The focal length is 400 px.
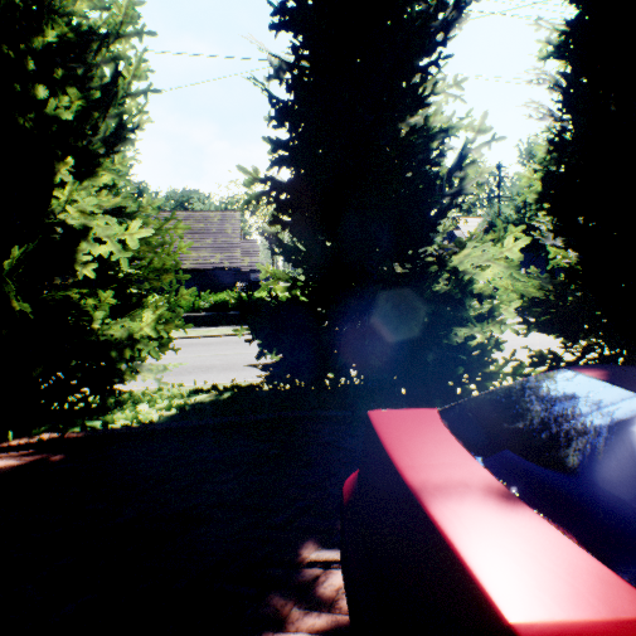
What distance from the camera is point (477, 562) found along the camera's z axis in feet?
3.89

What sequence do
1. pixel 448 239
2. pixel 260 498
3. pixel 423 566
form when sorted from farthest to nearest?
pixel 448 239, pixel 260 498, pixel 423 566

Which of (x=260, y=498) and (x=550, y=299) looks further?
(x=550, y=299)

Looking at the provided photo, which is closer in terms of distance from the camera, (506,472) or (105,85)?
(506,472)

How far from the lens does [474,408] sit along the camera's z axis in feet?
7.31

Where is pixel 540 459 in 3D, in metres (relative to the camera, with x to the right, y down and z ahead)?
(0.89, 0.55, 1.63)

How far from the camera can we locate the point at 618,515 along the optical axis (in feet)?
4.25

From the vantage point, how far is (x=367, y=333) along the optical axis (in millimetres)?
5959

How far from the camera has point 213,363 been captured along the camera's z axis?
14.6 metres

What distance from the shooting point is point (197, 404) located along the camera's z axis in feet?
19.2

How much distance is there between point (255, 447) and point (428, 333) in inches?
109

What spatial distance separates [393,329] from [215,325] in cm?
1940

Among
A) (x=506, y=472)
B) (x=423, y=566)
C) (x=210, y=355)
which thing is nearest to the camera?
(x=423, y=566)

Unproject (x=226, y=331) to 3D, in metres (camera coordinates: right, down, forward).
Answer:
(-4.73, 0.64, 21.09)

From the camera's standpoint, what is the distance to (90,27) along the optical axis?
551 cm

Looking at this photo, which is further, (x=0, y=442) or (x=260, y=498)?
(x=0, y=442)

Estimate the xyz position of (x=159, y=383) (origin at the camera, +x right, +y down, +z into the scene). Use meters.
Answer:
(-2.57, 1.04, 6.74)

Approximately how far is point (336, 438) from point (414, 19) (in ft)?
19.6

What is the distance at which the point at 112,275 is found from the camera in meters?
6.72

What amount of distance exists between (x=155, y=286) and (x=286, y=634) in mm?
5989

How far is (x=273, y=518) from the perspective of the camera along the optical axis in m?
3.34

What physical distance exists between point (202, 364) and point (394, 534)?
533 inches

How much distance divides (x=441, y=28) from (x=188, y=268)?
2202 cm
